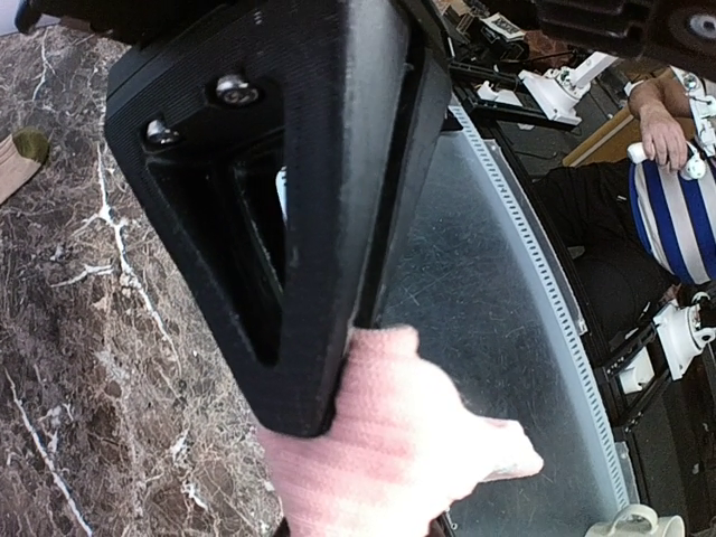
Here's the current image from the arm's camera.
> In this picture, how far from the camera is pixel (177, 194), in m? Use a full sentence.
Pixel (177, 194) appears at a camera distance of 0.072 m.
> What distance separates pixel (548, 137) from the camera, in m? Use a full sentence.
Relative to the camera, pixel (548, 137) sits at a depth of 2.428 m.
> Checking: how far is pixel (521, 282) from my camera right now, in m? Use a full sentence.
Pixel (521, 282) appears at a camera distance of 0.535 m.
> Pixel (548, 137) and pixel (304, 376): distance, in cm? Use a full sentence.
The vector from pixel (548, 137) to pixel (304, 376) has a length of 295.0 cm.
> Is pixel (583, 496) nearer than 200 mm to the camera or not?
No
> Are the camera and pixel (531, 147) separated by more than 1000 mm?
Yes
